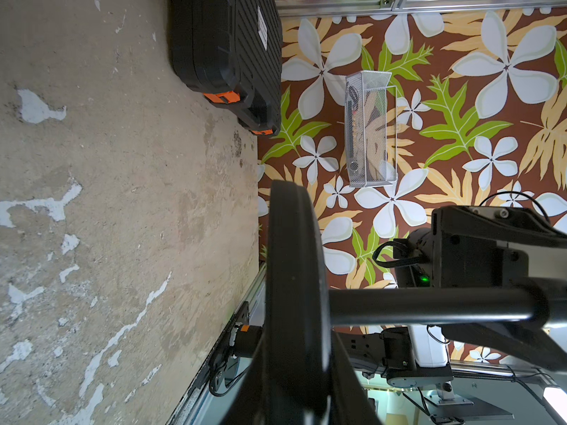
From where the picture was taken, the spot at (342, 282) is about 80.5 cm away.
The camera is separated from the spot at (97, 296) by 24.1 cm.
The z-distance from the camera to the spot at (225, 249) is 52.3 cm.
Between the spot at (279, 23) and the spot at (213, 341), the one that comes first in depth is the spot at (213, 341).
